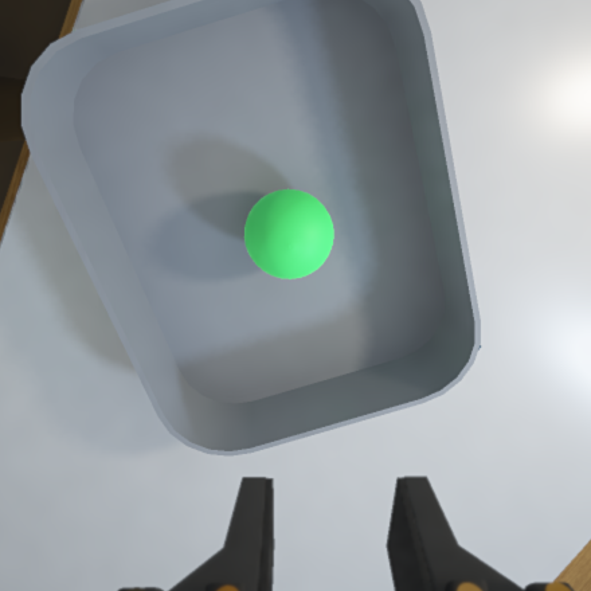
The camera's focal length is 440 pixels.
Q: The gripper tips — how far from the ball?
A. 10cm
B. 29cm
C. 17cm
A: C
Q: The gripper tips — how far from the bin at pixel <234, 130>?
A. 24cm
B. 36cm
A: A
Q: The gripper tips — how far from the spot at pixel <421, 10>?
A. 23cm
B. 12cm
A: A
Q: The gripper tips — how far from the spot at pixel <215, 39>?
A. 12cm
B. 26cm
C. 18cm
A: B
